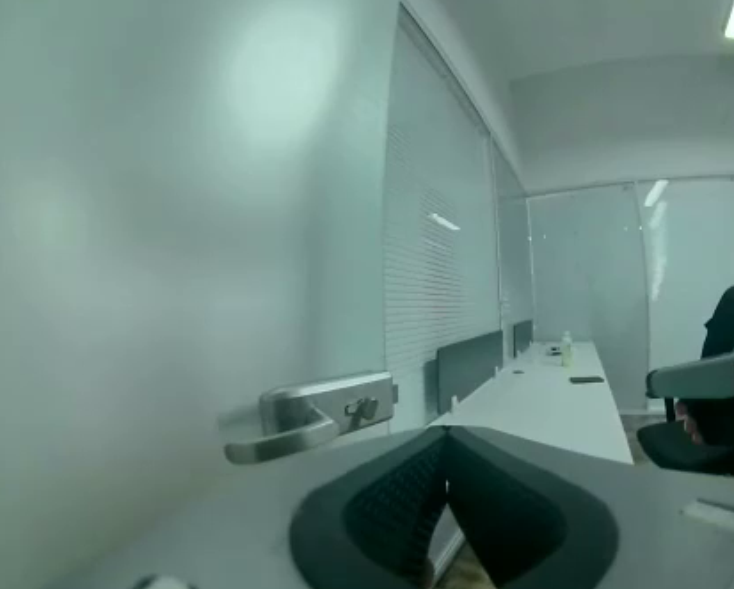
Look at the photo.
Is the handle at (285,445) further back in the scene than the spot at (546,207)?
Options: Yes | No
No
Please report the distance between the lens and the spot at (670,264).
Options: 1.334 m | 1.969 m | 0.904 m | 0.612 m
1.334 m
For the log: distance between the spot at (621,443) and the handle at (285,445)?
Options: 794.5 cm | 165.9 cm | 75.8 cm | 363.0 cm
75.8 cm
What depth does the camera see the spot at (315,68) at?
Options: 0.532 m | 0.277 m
0.532 m
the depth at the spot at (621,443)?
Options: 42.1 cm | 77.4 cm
42.1 cm
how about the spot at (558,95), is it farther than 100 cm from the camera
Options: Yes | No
Yes
